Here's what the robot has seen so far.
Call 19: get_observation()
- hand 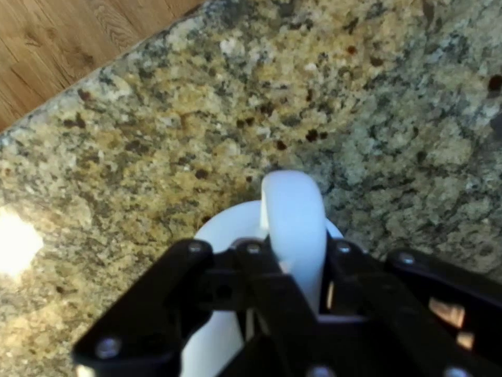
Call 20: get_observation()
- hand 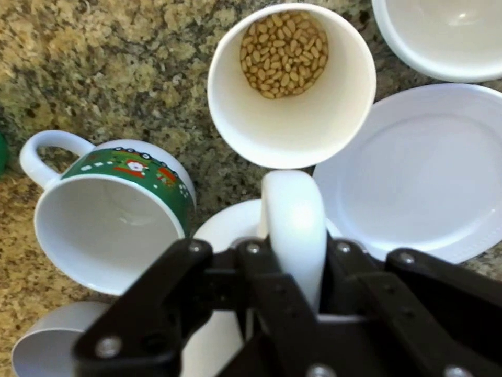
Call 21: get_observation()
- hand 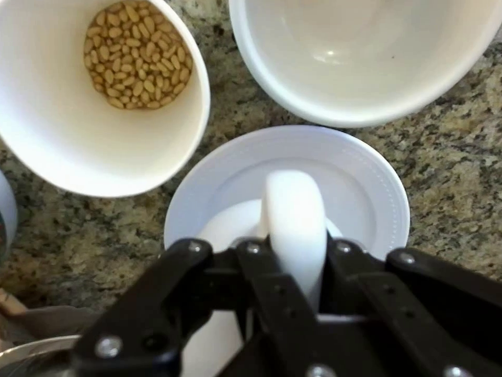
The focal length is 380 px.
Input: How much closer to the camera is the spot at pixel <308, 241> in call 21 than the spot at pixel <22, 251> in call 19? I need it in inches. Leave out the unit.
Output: 4.9
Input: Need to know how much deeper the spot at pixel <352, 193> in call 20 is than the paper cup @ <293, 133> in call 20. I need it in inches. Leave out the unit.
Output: 3.8
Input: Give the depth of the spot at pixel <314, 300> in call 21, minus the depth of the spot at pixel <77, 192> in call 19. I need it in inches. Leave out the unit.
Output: -5.3
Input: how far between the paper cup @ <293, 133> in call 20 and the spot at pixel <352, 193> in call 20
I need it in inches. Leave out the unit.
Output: 4.8
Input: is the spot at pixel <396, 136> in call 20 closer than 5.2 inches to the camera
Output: no
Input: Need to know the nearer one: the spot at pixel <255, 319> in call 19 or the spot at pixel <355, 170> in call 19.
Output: spot at pixel <255, 319> in call 19
